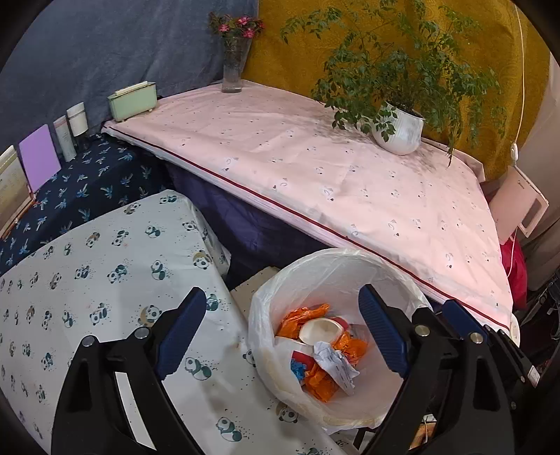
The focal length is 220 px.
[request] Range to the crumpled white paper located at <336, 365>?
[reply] Approximately 31.4 cm.
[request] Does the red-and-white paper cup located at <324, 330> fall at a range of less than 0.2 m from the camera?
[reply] No
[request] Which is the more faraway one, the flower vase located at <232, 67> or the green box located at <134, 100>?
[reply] The flower vase is further.
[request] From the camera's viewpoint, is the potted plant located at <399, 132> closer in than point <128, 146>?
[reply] Yes
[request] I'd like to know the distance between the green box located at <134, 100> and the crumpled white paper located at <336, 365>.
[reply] Straight line: 97.6 cm.
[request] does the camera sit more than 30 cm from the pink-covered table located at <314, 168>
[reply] Yes
